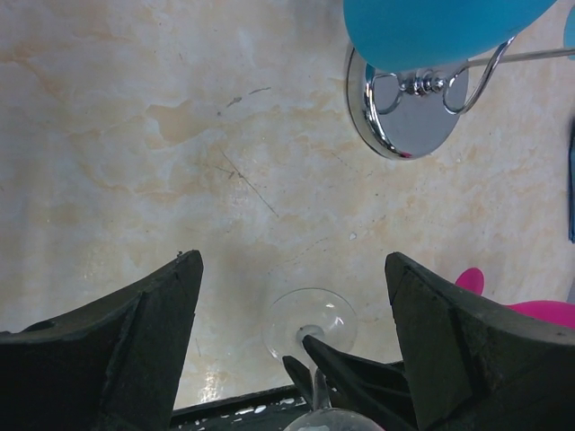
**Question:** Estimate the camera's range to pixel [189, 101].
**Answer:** 24.7 cm

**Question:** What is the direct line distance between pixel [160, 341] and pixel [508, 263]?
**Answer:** 56.9 cm

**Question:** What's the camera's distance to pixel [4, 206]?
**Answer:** 21.0 cm

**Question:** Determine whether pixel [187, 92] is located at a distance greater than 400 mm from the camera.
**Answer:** nope

